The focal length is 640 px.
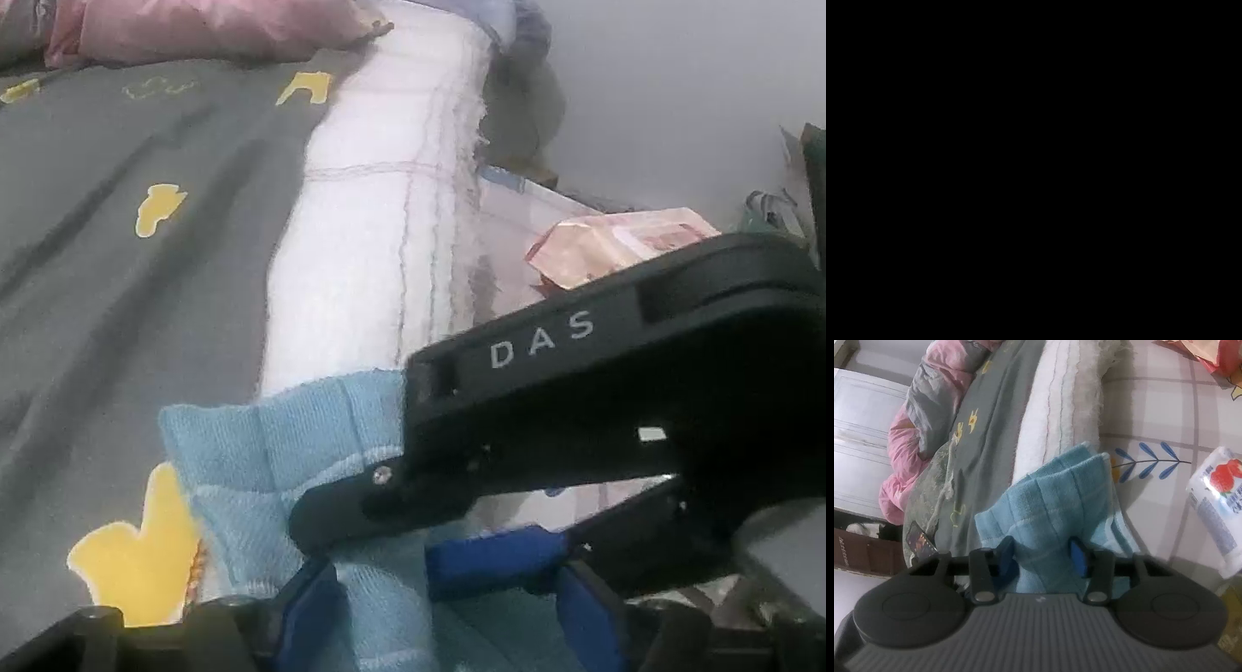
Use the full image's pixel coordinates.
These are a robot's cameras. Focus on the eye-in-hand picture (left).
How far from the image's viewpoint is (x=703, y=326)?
78mm

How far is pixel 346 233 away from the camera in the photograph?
297 mm

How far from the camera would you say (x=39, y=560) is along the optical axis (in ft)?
0.460

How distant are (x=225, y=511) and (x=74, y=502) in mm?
56

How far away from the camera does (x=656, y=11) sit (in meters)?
1.456

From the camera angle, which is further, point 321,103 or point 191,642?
point 321,103

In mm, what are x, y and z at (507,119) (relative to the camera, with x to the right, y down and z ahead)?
(261, -621, 1719)

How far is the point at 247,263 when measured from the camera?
0.269 meters

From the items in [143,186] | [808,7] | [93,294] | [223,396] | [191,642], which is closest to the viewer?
[191,642]

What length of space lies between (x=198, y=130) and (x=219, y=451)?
1.111 feet

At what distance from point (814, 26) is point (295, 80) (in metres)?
1.607

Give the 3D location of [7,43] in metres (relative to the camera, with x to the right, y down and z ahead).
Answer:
(-0.457, -0.347, 0.555)

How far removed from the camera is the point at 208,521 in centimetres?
13.8

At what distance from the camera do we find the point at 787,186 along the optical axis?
1.599m

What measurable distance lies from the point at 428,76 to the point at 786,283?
624mm

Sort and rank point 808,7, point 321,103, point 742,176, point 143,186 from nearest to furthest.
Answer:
point 143,186 < point 321,103 < point 808,7 < point 742,176

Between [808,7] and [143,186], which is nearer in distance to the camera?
[143,186]

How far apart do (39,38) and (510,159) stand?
4.584 ft

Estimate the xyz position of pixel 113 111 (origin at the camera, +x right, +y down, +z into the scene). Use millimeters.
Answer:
(-243, -189, 454)

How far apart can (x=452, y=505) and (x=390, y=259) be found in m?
0.170

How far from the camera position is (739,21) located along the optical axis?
4.637 feet

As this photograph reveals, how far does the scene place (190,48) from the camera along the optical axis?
58.1 centimetres

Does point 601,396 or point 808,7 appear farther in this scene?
point 808,7
